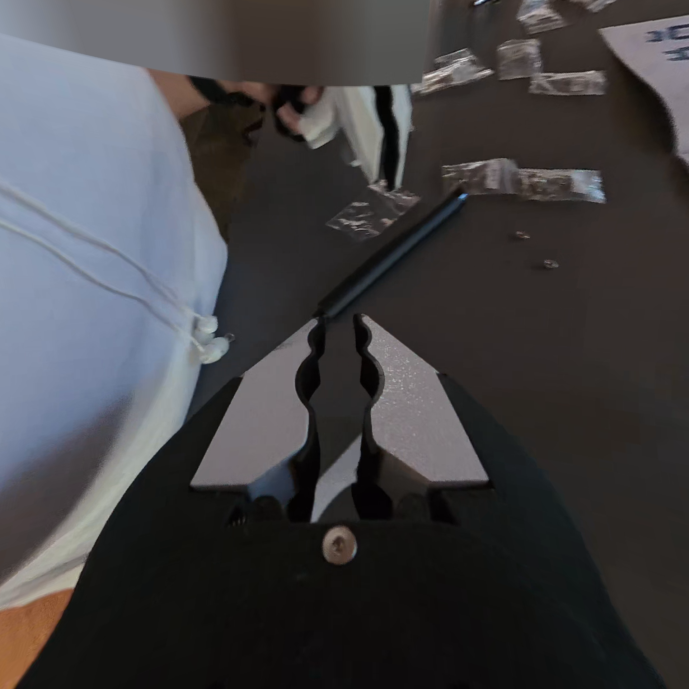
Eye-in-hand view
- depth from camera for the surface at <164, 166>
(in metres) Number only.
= 0.193
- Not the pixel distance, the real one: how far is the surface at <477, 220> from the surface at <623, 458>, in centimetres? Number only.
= 18.8
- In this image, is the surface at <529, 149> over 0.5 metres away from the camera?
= No.
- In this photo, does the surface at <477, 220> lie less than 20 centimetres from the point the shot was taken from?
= No.
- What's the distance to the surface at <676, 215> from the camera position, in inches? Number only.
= 8.5
